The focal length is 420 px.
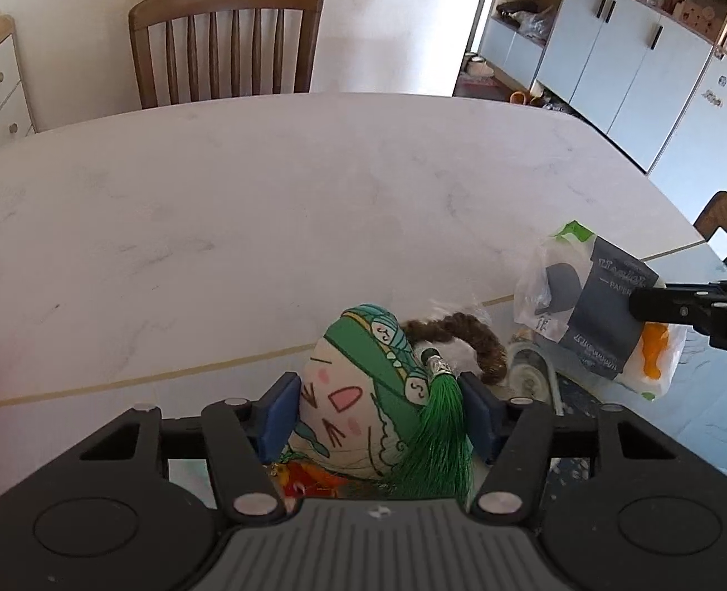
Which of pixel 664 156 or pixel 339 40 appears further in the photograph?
pixel 664 156

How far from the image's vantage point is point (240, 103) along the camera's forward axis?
0.38 m

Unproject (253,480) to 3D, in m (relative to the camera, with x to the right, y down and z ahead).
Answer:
(-0.020, 0.033, 0.068)

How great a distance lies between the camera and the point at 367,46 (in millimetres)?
1027

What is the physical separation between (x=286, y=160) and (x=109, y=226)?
6.06 inches

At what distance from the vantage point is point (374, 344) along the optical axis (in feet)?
0.46

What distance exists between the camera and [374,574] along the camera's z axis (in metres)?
0.05

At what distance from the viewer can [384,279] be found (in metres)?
0.27

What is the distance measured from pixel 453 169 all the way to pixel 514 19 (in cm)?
269.5

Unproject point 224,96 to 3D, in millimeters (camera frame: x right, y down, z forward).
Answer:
(-354, -495, 925)

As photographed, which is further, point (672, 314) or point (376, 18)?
point (376, 18)

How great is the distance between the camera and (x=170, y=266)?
25.0 cm

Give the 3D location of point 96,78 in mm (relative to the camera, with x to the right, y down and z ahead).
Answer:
(-676, -532, 782)

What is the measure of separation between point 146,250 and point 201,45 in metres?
0.81

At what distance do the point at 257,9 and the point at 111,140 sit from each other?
679 mm

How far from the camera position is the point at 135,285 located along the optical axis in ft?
0.78

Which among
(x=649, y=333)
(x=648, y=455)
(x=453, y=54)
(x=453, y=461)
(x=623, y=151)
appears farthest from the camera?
(x=623, y=151)

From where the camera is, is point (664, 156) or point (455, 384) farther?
point (664, 156)

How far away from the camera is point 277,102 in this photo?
1.291ft

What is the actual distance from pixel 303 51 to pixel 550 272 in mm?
905

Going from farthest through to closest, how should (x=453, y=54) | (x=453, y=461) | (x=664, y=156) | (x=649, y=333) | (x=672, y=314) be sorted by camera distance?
1. (x=664, y=156)
2. (x=453, y=54)
3. (x=649, y=333)
4. (x=672, y=314)
5. (x=453, y=461)

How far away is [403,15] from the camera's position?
0.98 meters

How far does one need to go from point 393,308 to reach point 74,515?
21.8 cm
